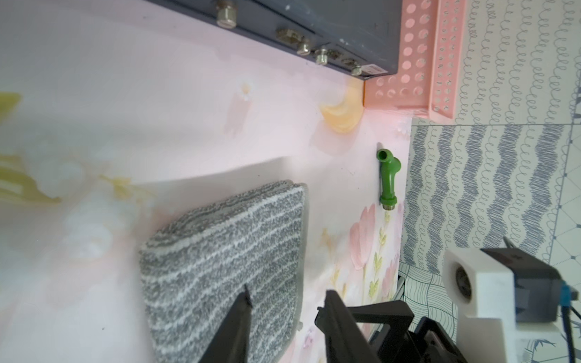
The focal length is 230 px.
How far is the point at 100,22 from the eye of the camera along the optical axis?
99 millimetres

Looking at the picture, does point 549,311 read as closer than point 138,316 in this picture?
No

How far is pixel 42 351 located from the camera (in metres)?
0.101

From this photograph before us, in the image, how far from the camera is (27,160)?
0.293ft

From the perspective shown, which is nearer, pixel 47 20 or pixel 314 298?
pixel 47 20

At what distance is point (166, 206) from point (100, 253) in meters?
0.034

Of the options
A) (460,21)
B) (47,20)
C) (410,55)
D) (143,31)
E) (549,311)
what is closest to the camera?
(47,20)

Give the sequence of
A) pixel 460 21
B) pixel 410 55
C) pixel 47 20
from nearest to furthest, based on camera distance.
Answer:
pixel 47 20 → pixel 410 55 → pixel 460 21

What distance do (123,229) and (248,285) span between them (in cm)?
8.3

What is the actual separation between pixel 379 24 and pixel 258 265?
0.753 feet

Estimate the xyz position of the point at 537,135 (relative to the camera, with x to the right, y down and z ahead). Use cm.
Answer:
(48.7, -8.6, 46.4)

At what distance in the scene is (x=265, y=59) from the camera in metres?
0.174

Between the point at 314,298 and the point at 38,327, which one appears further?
the point at 314,298

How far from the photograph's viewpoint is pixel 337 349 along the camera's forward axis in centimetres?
7.7

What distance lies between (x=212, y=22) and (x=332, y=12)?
0.265ft

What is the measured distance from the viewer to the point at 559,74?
436 mm

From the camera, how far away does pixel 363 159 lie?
0.343 m

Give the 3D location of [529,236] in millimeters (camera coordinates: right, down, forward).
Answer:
(490, 106, 491)

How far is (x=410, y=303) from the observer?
2.172ft

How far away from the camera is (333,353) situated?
0.275 ft

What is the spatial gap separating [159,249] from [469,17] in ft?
2.312

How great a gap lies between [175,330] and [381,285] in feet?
1.538

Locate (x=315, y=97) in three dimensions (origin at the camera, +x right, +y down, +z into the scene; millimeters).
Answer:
(24, -79, 231)
